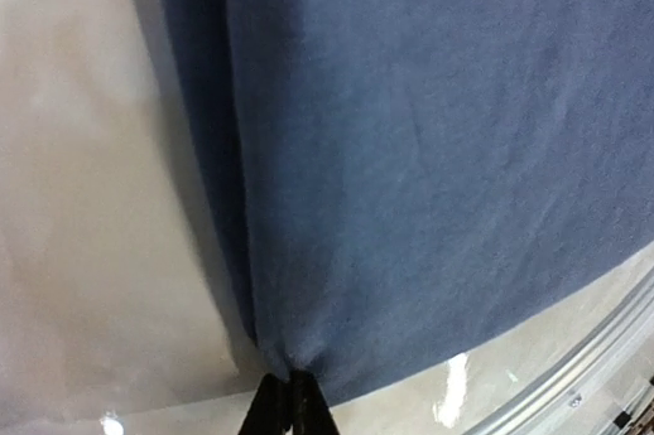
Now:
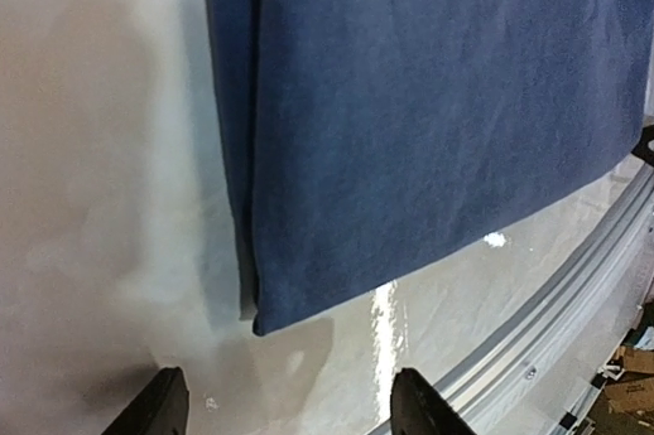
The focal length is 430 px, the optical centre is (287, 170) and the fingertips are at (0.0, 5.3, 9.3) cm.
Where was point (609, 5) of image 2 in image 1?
out of view
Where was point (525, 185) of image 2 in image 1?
[573, 271]
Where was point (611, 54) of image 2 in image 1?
out of view
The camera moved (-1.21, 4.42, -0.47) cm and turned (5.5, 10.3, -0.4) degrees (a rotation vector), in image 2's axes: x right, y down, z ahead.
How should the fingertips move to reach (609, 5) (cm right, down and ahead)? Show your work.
Match in image 1: out of view, so can't triangulate
Estimated depth ≈ 14.6 cm
Right of the camera ≈ 14.4 cm
Down from the camera ≈ -7.4 cm
From the fingertips = (right, down, depth) - fingertips = (14.4, -7.4, 14.6) - (0.0, 5.3, 9.3) = (14.4, -12.7, 5.3) cm
Between the fingers? no
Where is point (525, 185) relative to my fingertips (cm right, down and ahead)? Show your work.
Match in image 1: (573, 271)
Lens distortion: too large to triangulate
Estimated depth ≈ 14.0 cm
Right of the camera ≈ 8.7 cm
Down from the camera ≈ 0.6 cm
From the fingertips = (right, down, depth) - fingertips = (8.7, 0.6, 14.0) - (0.0, 5.3, 9.3) = (8.7, -4.7, 4.7) cm
Between the fingers? no
